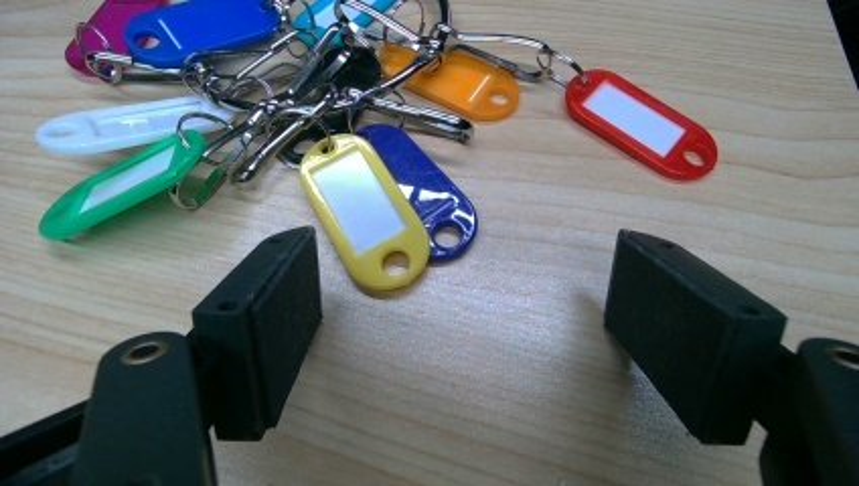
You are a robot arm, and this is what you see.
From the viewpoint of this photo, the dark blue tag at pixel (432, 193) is 12 cm away.
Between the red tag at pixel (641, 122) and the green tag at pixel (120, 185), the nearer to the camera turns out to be the green tag.
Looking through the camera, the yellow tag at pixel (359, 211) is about 11 cm away.
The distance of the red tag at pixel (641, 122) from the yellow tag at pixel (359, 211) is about 9 cm.
